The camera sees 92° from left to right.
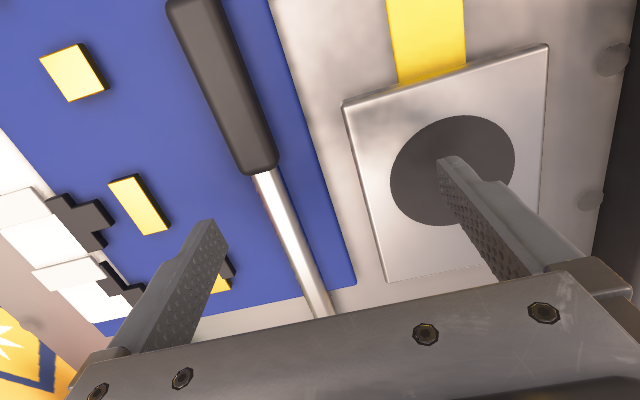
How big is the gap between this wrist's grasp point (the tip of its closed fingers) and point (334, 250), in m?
0.068

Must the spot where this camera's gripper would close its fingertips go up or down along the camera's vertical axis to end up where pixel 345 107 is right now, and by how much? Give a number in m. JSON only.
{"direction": "up", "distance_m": 0.050}

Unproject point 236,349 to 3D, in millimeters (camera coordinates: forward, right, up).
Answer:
(67, -18, -32)

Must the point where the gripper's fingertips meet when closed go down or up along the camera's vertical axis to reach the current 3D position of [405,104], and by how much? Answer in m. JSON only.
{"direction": "up", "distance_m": 0.051}

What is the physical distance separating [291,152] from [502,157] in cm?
11.5

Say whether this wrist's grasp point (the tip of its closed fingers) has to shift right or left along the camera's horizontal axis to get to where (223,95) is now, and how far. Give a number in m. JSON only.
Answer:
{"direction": "left", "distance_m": 0.049}

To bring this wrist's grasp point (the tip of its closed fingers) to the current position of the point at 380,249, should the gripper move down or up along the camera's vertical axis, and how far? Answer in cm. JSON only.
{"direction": "down", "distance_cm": 2.9}

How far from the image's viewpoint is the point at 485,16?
15.1 centimetres

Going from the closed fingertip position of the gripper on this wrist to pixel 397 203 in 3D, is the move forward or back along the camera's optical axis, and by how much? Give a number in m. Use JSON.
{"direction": "forward", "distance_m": 0.028}

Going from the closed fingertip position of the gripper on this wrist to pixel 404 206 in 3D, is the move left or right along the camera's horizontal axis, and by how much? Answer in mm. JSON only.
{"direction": "right", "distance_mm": 48}

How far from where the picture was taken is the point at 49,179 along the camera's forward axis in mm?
188

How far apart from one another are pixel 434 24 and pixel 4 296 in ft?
1.189

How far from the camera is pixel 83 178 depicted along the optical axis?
0.615 ft

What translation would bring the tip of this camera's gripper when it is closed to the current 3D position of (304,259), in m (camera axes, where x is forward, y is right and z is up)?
(0.054, -0.012, -0.037)

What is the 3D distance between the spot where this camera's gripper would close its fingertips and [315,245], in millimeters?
64

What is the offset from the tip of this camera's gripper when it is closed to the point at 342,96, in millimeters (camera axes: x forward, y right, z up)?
(16, 10, 60)

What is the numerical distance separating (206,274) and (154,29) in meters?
0.118

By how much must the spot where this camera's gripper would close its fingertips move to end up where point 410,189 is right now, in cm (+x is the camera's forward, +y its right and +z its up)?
(2.3, 5.0, 0.9)

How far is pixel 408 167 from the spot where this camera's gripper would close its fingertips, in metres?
0.054

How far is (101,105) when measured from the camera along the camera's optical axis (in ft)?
0.543
